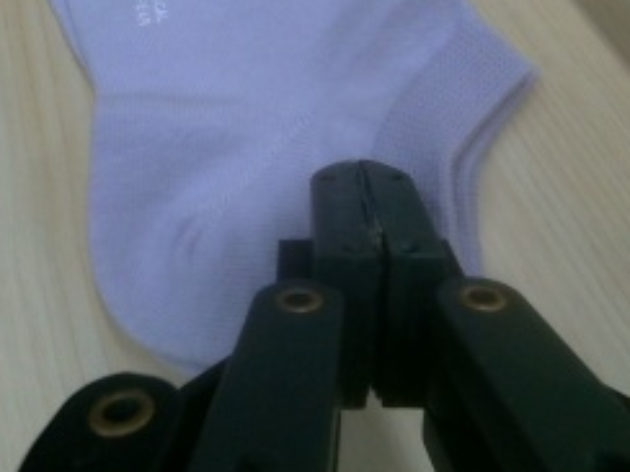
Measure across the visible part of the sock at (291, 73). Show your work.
Actual size: about 9.4 cm
Edge pixels: (95, 119), (487, 28)
Size in the image = sqrt((487 - 95)^2 + (119 - 28)^2) = 402 px
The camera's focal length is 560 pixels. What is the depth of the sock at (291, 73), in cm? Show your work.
Distance from the camera = focal length * actual size / size in the image = 560 * 9.4 / 402 = 13.1 cm
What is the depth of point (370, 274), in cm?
7.3
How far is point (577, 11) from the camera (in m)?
0.14
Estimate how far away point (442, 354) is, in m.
0.07
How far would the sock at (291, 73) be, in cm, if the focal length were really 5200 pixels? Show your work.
Distance from the camera = focal length * actual size / size in the image = 5200 * 9.4 / 402 = 121.6 cm
